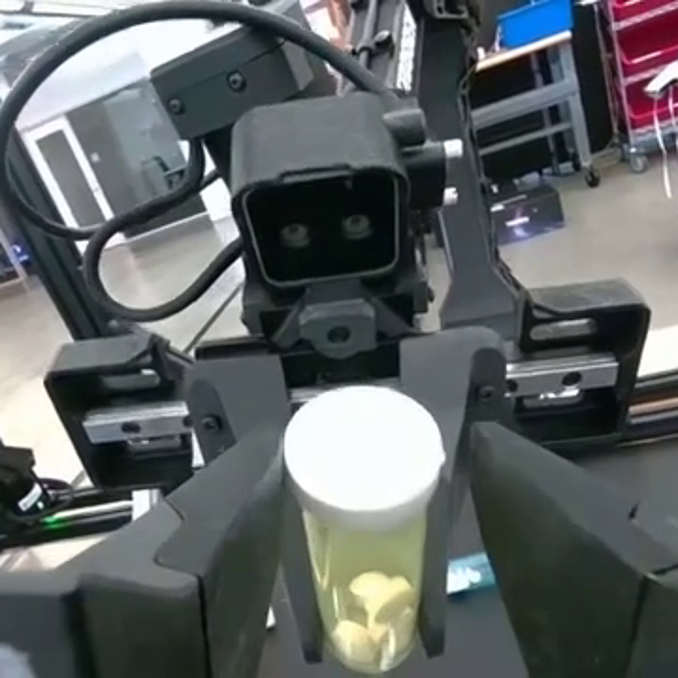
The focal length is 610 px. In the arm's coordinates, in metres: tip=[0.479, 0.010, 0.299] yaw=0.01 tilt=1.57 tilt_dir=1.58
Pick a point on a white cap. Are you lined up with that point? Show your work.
White cap: at (362, 445)
Spot straight below the gripper: (423, 572)
Gap right in the picture ≈ -0.001 m
Gap up in the picture ≈ -0.005 m, after correcting for the viewing angle (in raw pixels, the point is above the landing spot)
Picture right, in the arm's axes = (cos(yaw), sin(yaw)) = (cos(0.01), sin(0.01)) = (1.000, 0.010)
Picture up, in the arm's axes = (-sin(yaw), cos(yaw)) = (-0.010, 1.000)
Move = gap right × picture right + gap up × picture up = -0.001 × (1.000, 0.010) + (-0.005) × (-0.010, 1.000) = (-0.001, -0.005) m
Target = tip + move = (0.479, 0.010) + (-0.001, -0.005) = (0.478, 0.005) m
Distance to move = √((-0.001)² + (-0.005)²) = 0.005 m
Lined up (within 0.02 m)? 0.005 < 0.02, so yes
